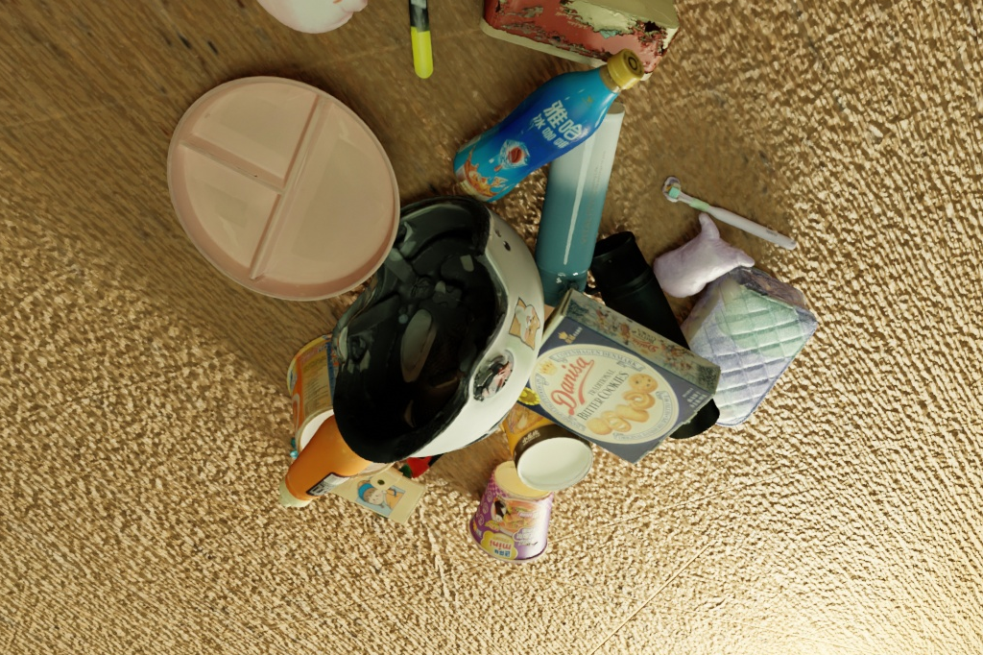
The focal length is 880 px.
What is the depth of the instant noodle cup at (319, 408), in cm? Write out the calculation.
Edge pixels: (311, 340), (371, 474)
True span across the line of sight ≈ 16.9 cm
Span in the image = √((371 - 311)² + (474 - 340)²) = 147 px
Depth = focal length · true span / span in the image = 880 · 16.9 / 147 = 101.2 cm
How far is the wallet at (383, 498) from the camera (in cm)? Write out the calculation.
Edge pixels: (337, 487), (408, 519)
True span across the line of sight ≈ 10.2 cm
Span in the image = √((408 - 337)² + (519 - 487)²) = 78 px
Depth = focal length · true span / span in the image = 880 · 10.2 / 78 = 115.1 cm
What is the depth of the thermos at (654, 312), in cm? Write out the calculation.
Edge pixels: (603, 238), (701, 432)
True span across the line of sight ≈ 24.9 cm
Span in the image = √((701 - 603)² + (432 - 238)²) = 217 px
Depth = focal length · true span / span in the image = 880 · 24.9 / 217 = 101.0 cm
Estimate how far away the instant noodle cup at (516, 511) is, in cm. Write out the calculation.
Edge pixels: (513, 462), (477, 543)
True span across the line of sight ≈ 11.8 cm
Span in the image = √((513 - 477)² + (543 - 462)²) = 89 px
Depth = focal length · true span / span in the image = 880 · 11.8 / 89 = 116.7 cm
